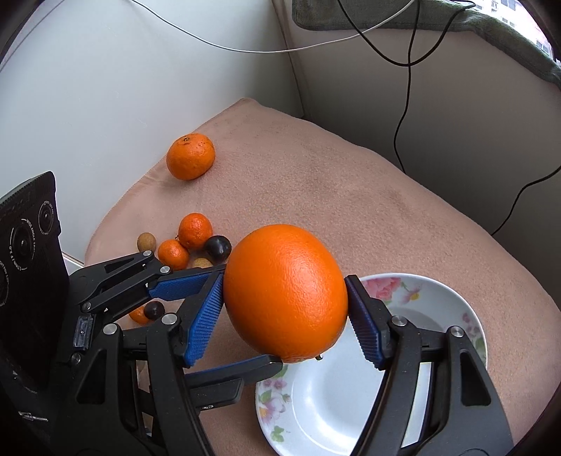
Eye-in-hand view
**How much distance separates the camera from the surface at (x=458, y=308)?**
About 109 millimeters

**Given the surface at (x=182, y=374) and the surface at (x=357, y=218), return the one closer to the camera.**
The surface at (x=182, y=374)

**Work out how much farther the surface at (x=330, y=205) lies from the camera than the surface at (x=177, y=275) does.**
About 91 millimeters

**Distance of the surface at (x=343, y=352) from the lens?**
About 141 millimeters

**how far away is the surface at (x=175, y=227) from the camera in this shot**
About 253 millimeters

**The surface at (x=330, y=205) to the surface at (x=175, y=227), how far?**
About 191 millimeters

